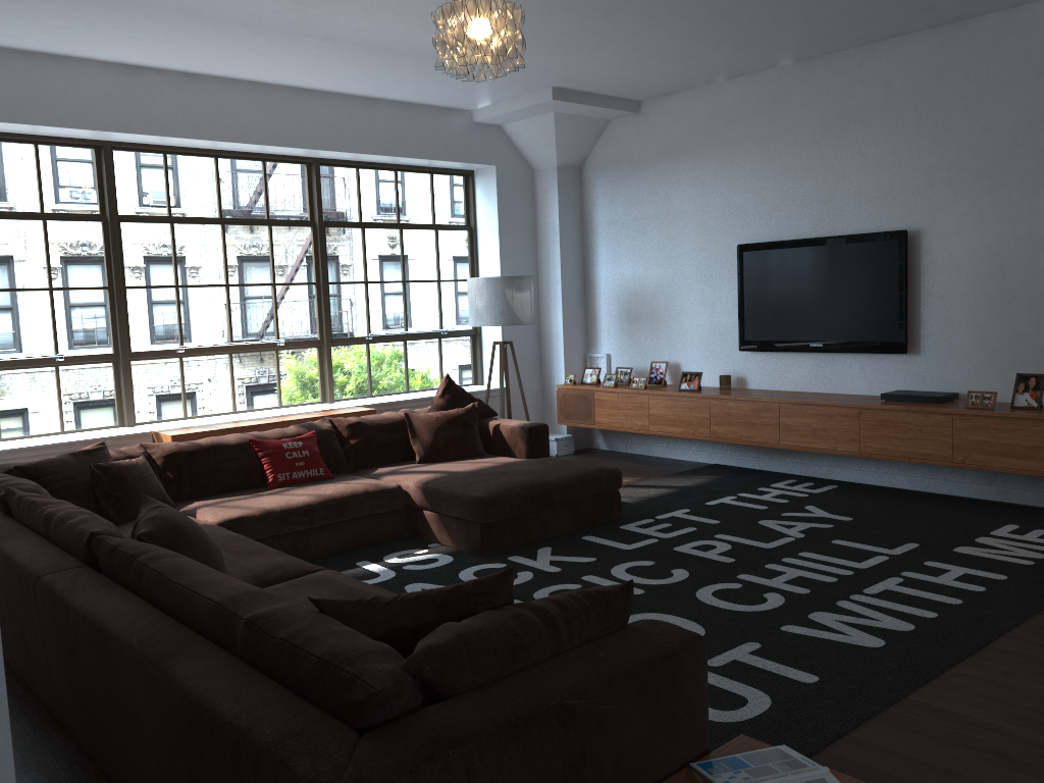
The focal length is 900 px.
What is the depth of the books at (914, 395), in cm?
588.0
